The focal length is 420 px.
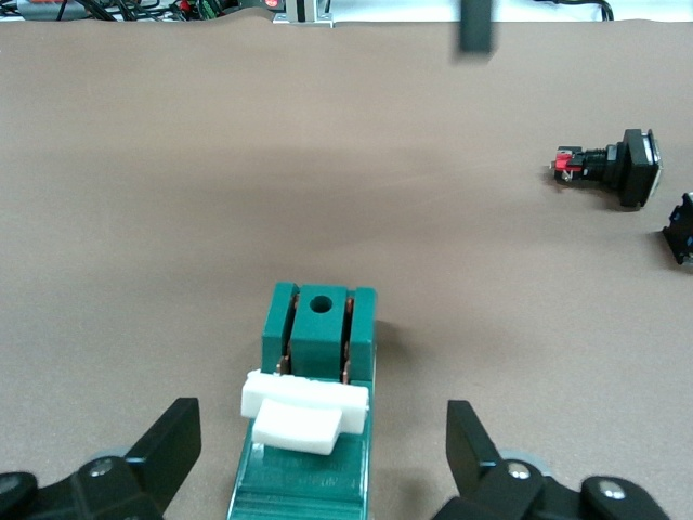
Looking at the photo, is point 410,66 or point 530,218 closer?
point 530,218

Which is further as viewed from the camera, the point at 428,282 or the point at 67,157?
the point at 67,157

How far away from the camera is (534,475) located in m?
0.102

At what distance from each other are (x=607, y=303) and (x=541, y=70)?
1.094 ft

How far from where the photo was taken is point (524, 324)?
21.3 centimetres

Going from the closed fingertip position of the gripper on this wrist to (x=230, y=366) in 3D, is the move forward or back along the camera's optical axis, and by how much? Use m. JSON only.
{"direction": "forward", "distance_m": 0.033}

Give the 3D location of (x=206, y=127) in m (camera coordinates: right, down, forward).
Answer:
(-0.125, -0.119, 0.363)

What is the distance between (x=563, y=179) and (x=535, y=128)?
0.079 metres

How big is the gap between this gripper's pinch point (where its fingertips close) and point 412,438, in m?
0.038

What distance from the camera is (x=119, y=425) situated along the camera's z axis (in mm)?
177

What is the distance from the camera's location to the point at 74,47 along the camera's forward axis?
512 mm

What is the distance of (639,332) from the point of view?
0.686 ft

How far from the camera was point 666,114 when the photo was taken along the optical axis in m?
0.377

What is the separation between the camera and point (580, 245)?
25.5 centimetres

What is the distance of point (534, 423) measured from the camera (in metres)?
0.177

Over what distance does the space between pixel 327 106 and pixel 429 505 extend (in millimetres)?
337

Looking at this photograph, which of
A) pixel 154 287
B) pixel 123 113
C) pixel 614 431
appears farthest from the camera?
pixel 123 113

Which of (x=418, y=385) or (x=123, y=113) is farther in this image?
(x=123, y=113)

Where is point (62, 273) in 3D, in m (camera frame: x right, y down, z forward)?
(-0.166, 0.005, 0.240)

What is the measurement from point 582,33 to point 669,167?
32.7cm

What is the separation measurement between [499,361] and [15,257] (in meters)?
0.281

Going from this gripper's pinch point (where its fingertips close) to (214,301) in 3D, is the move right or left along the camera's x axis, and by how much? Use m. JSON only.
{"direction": "left", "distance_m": 0.062}

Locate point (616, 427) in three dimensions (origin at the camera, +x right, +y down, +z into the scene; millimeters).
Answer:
(112, 69, 175)

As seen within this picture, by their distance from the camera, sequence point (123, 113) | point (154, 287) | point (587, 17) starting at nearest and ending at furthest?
1. point (154, 287)
2. point (123, 113)
3. point (587, 17)

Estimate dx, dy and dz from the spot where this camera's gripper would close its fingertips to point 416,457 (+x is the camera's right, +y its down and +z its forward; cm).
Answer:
(3.7, 1.5, 0.3)

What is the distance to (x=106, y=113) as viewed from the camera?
38.4 centimetres

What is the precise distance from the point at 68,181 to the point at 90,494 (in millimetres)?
281
